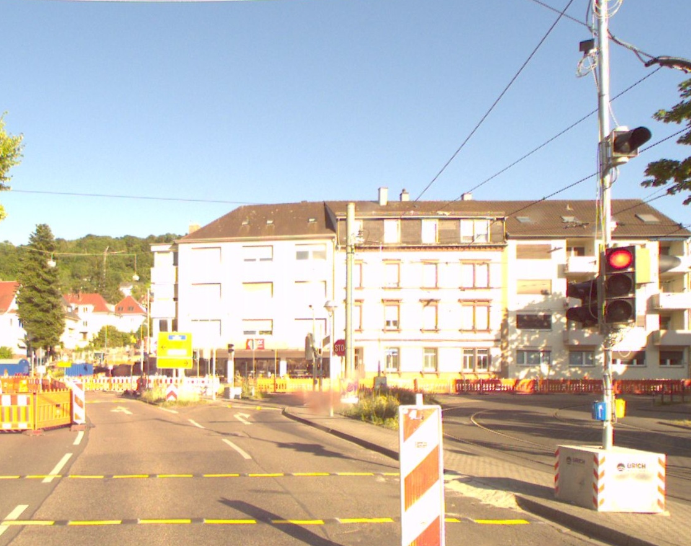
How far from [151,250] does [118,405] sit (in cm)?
2596

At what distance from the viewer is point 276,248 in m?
49.7

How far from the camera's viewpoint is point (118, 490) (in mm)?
6965

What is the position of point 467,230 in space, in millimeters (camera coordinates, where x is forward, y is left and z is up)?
(52729, -8738, 2937)

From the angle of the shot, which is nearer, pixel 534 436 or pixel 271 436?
pixel 271 436

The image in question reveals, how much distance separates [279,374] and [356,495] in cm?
4135

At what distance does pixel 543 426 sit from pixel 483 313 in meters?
32.4

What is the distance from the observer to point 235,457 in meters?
10.2

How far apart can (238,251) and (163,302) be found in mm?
7538

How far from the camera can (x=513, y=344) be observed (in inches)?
2040

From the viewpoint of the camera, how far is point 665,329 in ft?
175

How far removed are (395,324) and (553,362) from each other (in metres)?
12.3

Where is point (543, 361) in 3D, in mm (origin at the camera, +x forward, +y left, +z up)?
(52190, -14491, -7062)

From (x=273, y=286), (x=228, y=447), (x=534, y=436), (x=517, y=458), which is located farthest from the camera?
(x=273, y=286)

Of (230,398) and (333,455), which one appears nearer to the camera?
(333,455)

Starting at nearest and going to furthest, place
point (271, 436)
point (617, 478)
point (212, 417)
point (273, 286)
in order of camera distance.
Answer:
point (617, 478) < point (271, 436) < point (212, 417) < point (273, 286)

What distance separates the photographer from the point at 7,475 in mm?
7643

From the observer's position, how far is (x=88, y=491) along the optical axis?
685cm

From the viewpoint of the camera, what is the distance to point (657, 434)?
18.7 metres

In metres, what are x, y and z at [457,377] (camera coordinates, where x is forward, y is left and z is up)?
(50.44, -8.16, -8.21)

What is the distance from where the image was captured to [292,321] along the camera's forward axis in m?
48.8

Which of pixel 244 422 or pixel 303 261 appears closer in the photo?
pixel 244 422

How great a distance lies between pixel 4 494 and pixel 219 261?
1718 inches
